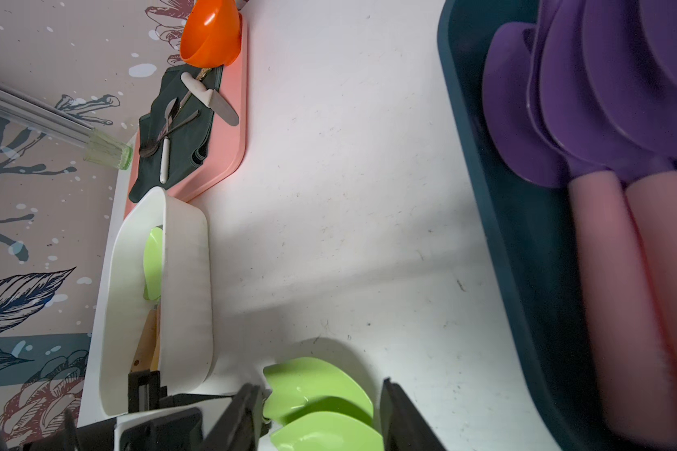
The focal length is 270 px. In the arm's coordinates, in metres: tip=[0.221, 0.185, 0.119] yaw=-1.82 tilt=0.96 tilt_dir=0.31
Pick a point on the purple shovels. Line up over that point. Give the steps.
Purple shovels: pixel (606, 104)
Where the gripper would land: (420, 366)
Error right in the image ≈ 0.104 m
Error up in the image ≈ 0.107 m
Image right, in the arm's axes = (cos(yaw), sin(yaw)) = (cos(-1.82), sin(-1.82)) = (-0.247, -0.969)
Image up, in the arm's axes = (-sin(yaw), cos(yaw)) = (0.969, -0.247)
Move = error right × image right + error up × image up = 0.104 × (-0.247, -0.969) + 0.107 × (0.969, -0.247) = (0.078, -0.127) m
Goal = tip + move = (0.221, 0.185) + (0.078, -0.127) = (0.299, 0.058) m
Length of the move = √(0.078² + (-0.127)²) = 0.149 m
Lined up before the move (within 0.02 m)? 0.149 ≥ 0.02, so no
